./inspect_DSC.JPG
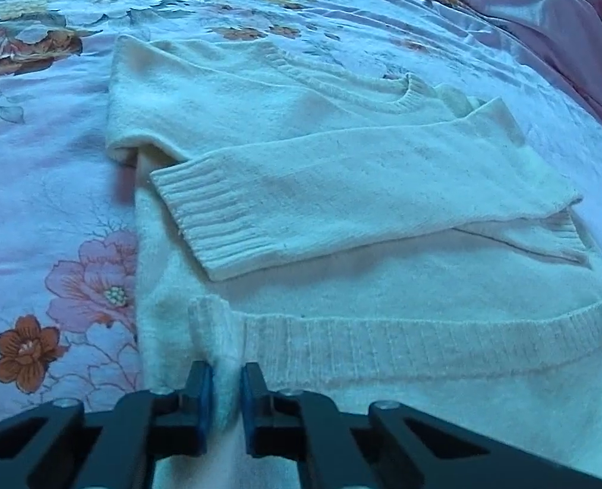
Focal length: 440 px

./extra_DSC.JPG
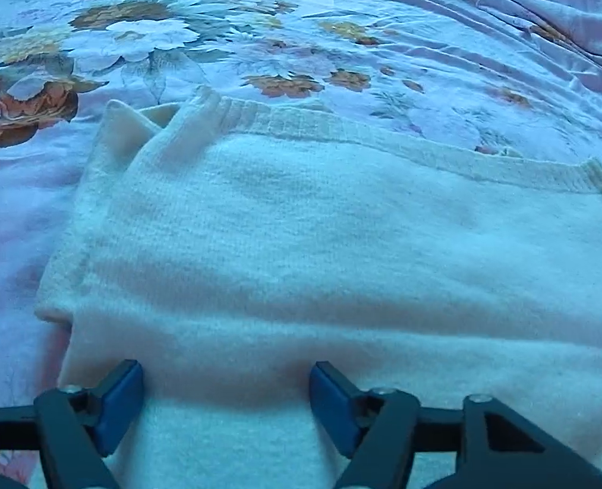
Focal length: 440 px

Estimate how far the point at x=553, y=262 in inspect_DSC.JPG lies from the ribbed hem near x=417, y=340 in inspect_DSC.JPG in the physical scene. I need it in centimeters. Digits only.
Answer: 17.7
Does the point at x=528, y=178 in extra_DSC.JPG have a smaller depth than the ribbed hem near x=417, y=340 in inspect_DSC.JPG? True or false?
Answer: False.
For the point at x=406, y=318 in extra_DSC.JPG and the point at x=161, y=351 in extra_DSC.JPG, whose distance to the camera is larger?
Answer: point at x=406, y=318 in extra_DSC.JPG
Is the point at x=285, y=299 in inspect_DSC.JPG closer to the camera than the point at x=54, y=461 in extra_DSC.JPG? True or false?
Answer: False.
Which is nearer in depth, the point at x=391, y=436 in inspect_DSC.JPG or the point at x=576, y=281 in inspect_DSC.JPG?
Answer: point at x=391, y=436 in inspect_DSC.JPG
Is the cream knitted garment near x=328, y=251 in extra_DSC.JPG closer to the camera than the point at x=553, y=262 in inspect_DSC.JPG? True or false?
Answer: True.
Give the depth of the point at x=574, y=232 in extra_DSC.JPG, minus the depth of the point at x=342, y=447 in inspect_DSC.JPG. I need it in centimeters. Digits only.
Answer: 19.9
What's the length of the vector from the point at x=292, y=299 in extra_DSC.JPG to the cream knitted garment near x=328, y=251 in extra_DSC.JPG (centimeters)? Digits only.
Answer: 3.6
